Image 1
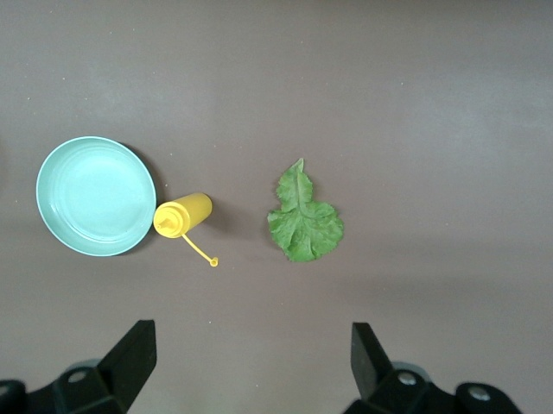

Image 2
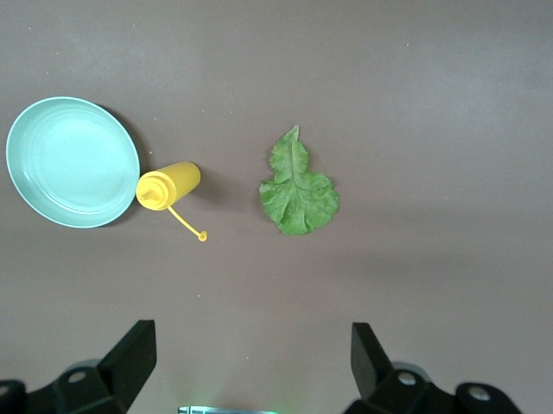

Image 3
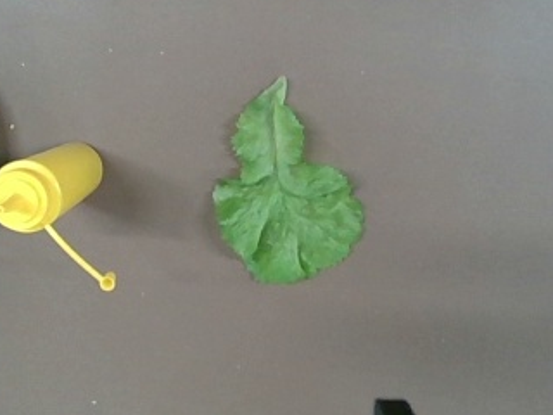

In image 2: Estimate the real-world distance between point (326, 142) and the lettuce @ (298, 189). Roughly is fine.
84 mm
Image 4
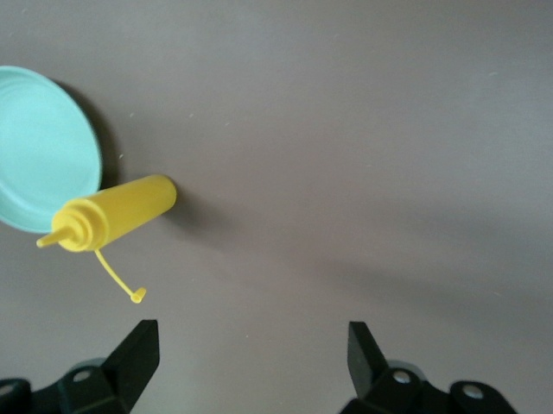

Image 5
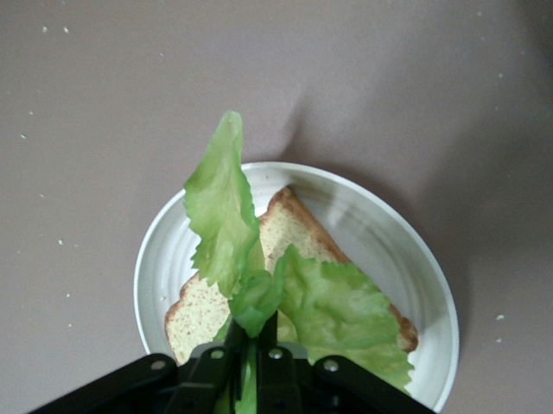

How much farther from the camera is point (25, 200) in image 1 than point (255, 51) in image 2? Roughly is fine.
89 mm
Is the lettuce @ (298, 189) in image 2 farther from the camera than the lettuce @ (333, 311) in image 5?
yes
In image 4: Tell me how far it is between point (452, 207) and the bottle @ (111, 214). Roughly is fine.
347 mm
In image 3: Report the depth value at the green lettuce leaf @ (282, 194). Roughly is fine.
560 mm
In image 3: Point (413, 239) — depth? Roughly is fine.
585 mm
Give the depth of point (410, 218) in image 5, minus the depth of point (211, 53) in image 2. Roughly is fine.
-293 mm
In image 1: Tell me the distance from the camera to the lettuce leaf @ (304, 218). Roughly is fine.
557 mm
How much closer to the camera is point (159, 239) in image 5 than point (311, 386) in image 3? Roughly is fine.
397 mm
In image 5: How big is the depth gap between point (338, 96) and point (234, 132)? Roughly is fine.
47 mm
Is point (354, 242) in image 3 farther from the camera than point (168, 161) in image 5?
yes
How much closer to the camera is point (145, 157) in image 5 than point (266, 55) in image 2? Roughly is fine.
248 mm
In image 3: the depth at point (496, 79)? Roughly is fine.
559 mm
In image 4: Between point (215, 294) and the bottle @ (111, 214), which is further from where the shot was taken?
point (215, 294)
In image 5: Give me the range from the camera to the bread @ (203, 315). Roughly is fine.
214 mm
